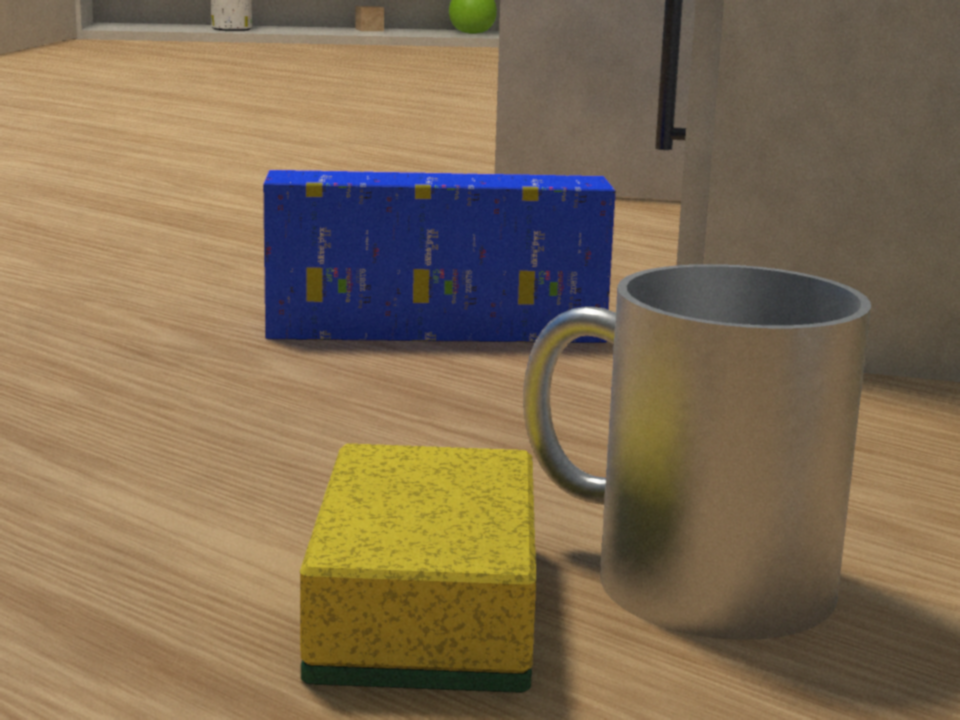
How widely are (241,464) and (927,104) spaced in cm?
36.8

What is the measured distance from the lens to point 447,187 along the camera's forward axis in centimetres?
74.8

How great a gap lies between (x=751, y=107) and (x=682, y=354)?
1.016ft

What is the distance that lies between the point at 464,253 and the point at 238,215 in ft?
1.16

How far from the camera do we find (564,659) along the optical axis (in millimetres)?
449

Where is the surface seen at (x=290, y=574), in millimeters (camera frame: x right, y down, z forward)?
(-65, 74, 500)

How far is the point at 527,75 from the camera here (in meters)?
1.15

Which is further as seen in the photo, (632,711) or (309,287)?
(309,287)

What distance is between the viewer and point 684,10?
1.11 metres

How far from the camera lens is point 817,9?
0.70 meters

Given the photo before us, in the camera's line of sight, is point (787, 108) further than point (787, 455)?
Yes

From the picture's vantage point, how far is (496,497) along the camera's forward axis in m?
0.47

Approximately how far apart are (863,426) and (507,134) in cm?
56.8

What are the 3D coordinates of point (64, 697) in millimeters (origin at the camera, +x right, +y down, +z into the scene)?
(-119, 97, 418)

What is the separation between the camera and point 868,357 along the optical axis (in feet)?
2.43

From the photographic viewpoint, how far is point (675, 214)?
1.12m

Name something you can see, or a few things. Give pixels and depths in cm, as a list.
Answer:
- sponge [422,571]: 41.9 cm

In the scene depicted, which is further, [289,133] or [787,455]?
[289,133]
